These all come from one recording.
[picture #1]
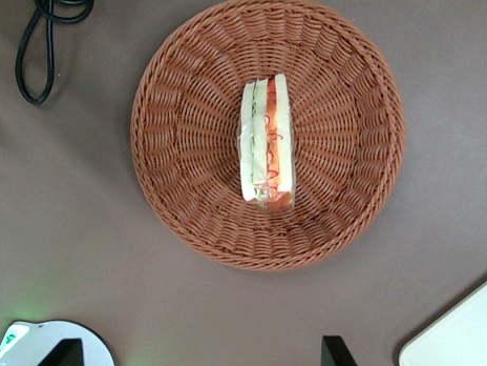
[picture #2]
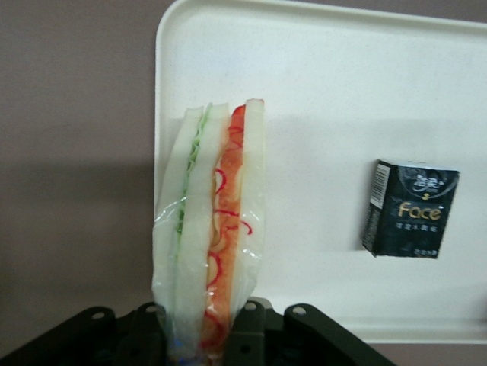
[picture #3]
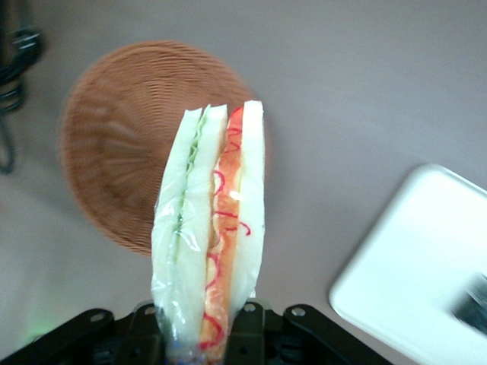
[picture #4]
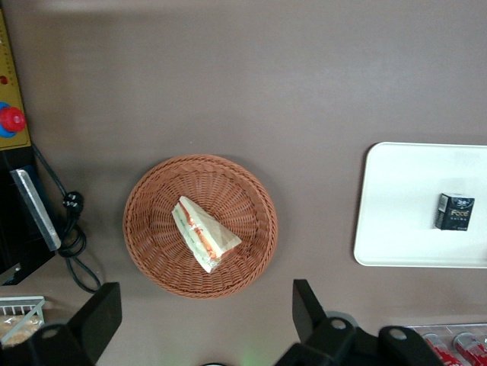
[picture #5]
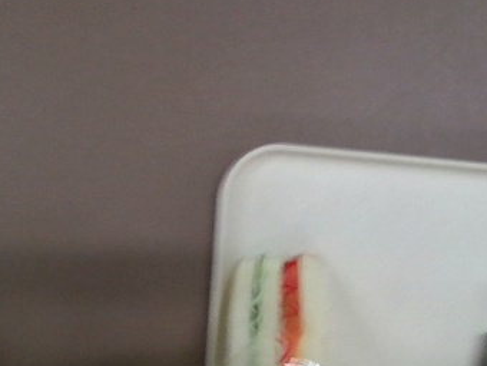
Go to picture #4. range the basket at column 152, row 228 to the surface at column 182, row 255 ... 82 millimetres
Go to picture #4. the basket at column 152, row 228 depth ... 604 millimetres
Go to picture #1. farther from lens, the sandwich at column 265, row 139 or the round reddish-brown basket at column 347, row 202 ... the round reddish-brown basket
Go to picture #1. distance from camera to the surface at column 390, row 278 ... 510 millimetres
